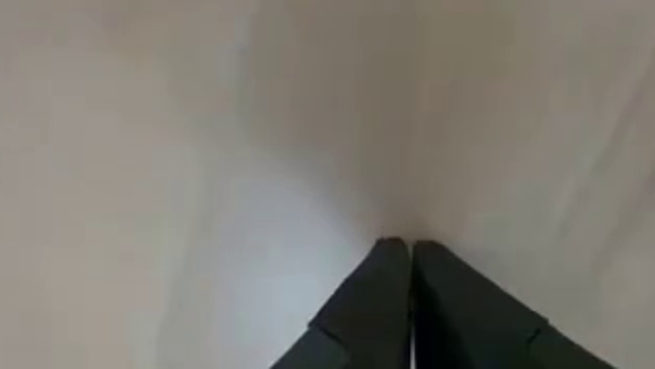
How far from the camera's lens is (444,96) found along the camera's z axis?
93mm

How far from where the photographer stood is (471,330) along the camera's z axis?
0.07 meters

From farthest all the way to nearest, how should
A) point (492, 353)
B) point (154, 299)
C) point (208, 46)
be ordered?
point (154, 299)
point (208, 46)
point (492, 353)

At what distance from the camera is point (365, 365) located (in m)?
0.07

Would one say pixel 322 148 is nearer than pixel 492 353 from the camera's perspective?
No

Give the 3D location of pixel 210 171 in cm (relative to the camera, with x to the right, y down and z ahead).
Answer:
(-1.7, -0.2, 10.1)

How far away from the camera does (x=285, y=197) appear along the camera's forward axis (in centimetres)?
10.3

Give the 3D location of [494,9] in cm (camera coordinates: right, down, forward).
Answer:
(2.2, -2.3, 8.6)

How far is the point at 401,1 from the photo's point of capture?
86 millimetres

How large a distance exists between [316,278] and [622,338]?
55mm

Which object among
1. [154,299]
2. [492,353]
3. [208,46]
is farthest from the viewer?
[154,299]

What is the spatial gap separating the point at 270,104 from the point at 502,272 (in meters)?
0.05

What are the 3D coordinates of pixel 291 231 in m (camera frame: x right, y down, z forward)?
(-0.006, 0.007, 0.106)

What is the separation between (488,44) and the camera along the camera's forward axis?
0.292 ft

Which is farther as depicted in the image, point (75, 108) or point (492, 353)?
point (75, 108)

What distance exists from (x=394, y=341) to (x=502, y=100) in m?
0.04

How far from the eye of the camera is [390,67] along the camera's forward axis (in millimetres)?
91

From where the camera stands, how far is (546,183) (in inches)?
3.93

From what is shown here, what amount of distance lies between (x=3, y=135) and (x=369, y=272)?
0.186 ft

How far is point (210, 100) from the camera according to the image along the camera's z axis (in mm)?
95

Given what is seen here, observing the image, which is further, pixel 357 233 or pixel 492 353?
pixel 357 233

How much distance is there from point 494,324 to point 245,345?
5.6 centimetres
